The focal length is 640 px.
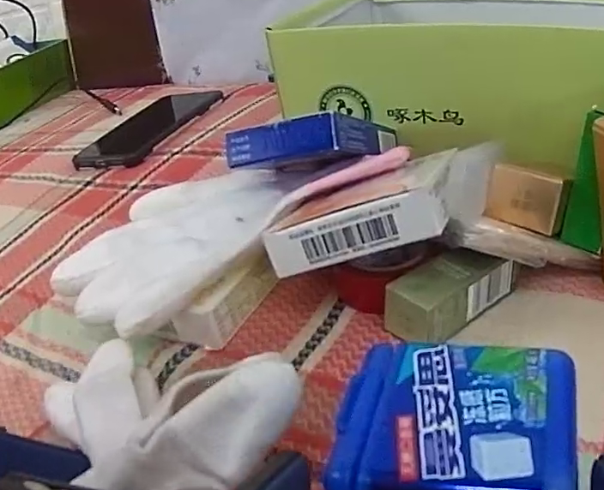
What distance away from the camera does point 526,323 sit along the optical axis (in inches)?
9.57

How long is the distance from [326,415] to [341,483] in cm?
10.2

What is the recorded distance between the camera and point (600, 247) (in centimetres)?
24.7

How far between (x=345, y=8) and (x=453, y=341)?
30.6 cm

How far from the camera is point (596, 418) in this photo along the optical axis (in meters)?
0.19

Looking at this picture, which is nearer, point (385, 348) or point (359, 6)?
point (385, 348)

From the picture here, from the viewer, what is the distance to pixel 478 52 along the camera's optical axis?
32.1cm

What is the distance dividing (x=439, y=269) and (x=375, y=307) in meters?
0.03

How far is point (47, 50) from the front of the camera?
2.407 ft

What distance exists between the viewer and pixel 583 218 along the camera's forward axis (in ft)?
0.81

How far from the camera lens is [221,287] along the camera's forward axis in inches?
10.43

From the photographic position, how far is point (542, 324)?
0.24 metres

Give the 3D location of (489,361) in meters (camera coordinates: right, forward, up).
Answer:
(0.042, 0.139, -0.026)

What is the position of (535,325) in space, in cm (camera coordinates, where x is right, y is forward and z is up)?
(9.3, 24.0, -3.2)

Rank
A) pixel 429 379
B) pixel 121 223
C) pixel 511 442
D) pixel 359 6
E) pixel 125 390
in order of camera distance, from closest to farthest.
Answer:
pixel 511 442, pixel 429 379, pixel 125 390, pixel 121 223, pixel 359 6

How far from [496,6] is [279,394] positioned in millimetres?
385

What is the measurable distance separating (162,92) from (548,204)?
48.8cm

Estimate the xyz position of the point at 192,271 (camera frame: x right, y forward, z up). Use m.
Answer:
(-0.046, 0.266, -0.010)

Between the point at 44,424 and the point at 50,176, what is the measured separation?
30.1 cm

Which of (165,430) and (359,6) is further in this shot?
(359,6)

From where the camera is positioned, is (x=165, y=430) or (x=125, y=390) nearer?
(x=165, y=430)

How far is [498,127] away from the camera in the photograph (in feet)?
1.12

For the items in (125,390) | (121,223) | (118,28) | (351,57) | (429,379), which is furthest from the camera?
(118,28)
